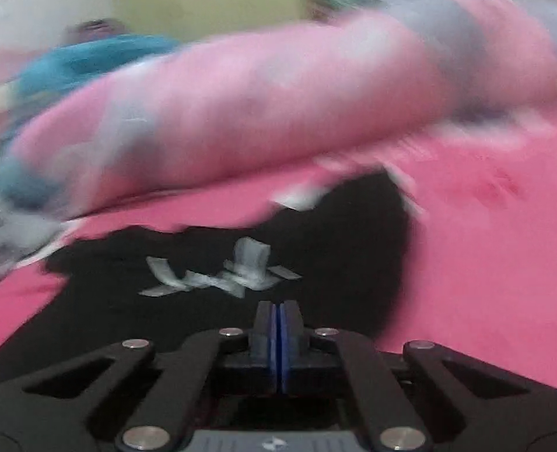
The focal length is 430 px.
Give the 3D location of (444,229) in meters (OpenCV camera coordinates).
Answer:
(0.173, 0.005, 0.432)

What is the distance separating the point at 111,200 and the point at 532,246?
75.5 cm

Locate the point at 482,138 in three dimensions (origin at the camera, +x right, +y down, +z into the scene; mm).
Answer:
(333, -141, 648)

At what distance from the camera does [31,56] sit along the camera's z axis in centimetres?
157.9

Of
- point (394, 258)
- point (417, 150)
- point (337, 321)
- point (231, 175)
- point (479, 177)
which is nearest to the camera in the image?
point (337, 321)

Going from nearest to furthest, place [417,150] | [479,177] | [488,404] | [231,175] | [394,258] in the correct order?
[488,404] < [394,258] < [479,177] < [417,150] < [231,175]

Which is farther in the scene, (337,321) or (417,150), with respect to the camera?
(417,150)

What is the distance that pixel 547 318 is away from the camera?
0.268 metres

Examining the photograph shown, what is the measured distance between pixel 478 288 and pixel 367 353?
280 millimetres

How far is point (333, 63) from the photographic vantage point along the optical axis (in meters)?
0.709

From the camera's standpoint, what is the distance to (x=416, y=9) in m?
0.702

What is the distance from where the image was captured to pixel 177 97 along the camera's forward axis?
0.748 m

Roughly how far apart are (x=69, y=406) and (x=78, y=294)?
485 millimetres

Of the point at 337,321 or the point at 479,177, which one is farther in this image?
the point at 479,177

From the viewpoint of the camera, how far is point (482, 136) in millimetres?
655

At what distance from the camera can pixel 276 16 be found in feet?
6.745

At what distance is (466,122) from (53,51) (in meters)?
0.993

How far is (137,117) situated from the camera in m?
0.749

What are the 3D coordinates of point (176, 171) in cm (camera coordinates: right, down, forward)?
(-18.8, -10.0, 78.6)

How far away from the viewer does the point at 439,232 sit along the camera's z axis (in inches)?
17.00

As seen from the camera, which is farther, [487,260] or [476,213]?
[476,213]

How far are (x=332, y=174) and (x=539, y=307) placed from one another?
0.427 meters

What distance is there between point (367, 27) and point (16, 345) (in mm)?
732
